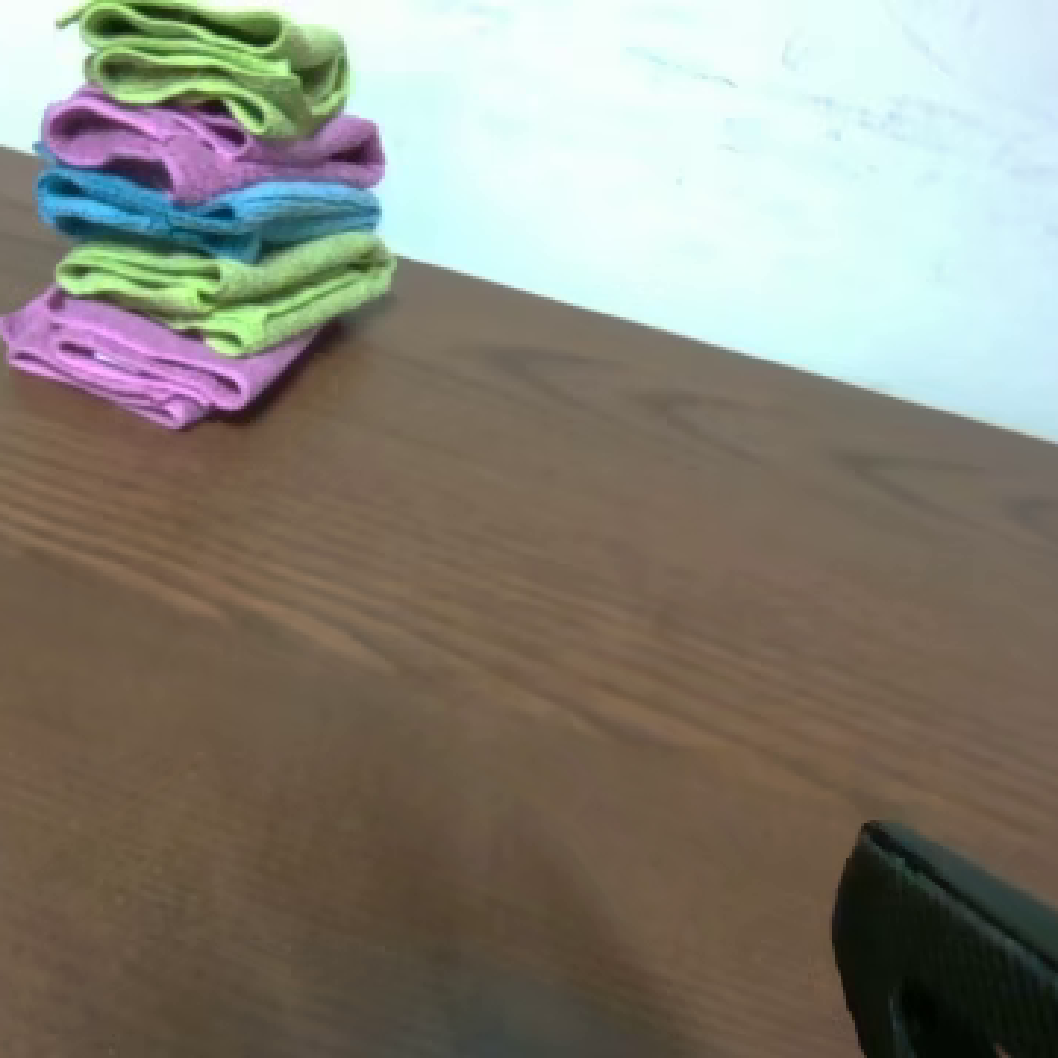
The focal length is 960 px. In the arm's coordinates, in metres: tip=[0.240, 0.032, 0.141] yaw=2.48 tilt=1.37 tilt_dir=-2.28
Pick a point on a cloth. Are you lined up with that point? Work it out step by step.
Cloth: pixel (180, 54)
Going straight down, the gripper lands: below the image
Offset right in the image ≈ -0.086 m
Offset up in the image ≈ 0.379 m
Image right, in the arm's axes = (cos(yaw), sin(yaw)) = (cos(2.48), sin(2.48)) = (-0.789, 0.614)
Image up, in the arm's axes = (-sin(yaw), cos(yaw)) = (-0.614, -0.789)
Move = offset right × image right + offset up × image up = -0.086 × (-0.789, 0.614) + 0.379 × (-0.614, -0.789) = (-0.165, -0.352) m
Target = tip + move = (0.240, 0.032) + (-0.165, -0.352) = (0.075, -0.320) m
Distance to move = √((-0.165)² + (-0.352)²) = 0.389 m
Lined up (within 0.02 m)? 0.389 ≥ 0.02, so no
